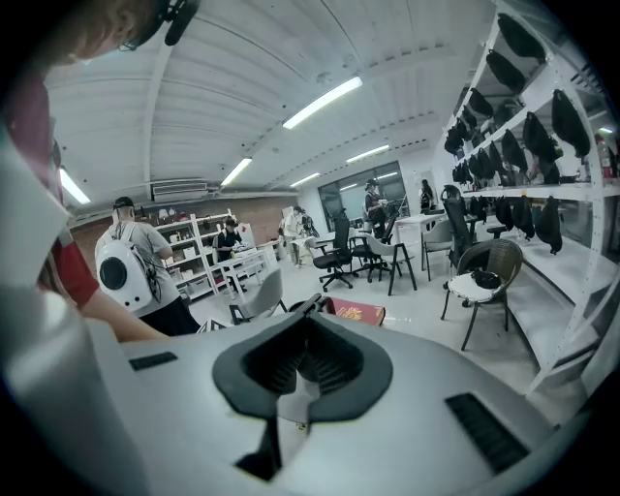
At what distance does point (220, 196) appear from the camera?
3818mm

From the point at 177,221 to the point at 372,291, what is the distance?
4209 mm

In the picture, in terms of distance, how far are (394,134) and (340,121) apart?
1502 millimetres

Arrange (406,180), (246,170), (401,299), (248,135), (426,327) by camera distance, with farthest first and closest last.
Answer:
(406,180) > (246,170) > (248,135) > (401,299) > (426,327)

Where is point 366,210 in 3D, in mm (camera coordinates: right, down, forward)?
(1187, -646, 2878)

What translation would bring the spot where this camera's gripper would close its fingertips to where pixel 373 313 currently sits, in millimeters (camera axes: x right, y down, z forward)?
(240, 209, 370)

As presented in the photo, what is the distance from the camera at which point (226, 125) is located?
1740 mm

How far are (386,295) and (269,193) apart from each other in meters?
4.697

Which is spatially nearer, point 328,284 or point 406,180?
point 328,284

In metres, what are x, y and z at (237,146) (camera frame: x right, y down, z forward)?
(-1.416, -1.880, 2.415)

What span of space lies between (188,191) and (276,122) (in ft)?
8.671

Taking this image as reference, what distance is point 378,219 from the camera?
108.98 inches

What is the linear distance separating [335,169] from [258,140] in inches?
120.58

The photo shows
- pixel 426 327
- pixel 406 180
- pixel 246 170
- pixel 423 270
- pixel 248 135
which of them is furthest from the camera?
pixel 406 180

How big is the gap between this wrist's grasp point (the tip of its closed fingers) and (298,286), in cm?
266.0

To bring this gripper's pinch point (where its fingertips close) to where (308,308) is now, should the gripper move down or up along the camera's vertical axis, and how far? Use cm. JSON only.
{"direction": "down", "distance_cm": 11.0}

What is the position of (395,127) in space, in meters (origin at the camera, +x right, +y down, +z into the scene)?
(2.012, -2.673, 2.587)

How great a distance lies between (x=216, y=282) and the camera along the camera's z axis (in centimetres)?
325.6

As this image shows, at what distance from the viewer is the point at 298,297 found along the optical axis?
7.230 feet

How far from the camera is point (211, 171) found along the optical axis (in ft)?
9.737

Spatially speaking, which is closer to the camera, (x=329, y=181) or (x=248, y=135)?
(x=248, y=135)

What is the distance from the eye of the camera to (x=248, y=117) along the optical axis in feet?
5.737

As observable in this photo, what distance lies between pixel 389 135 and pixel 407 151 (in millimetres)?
1496

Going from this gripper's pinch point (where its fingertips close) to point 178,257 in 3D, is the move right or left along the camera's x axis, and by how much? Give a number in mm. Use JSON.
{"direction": "left", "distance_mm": 2966}

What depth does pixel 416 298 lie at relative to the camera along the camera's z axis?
1.390 m

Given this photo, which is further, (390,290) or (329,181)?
(329,181)

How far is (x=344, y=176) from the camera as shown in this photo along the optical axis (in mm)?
4758
